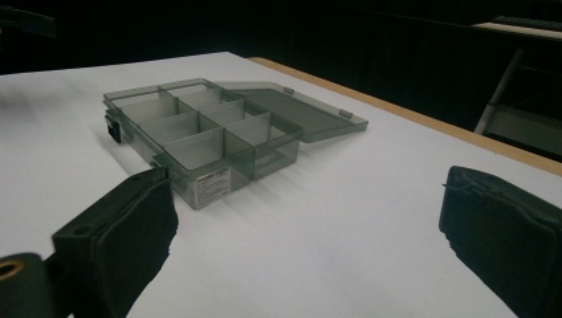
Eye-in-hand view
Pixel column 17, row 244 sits 199 mm from the camera.
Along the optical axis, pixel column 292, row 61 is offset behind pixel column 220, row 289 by 1354 mm.
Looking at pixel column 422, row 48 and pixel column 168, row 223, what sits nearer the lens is pixel column 168, row 223.
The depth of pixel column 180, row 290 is 181 mm.
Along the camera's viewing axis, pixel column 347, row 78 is 1507 mm out.
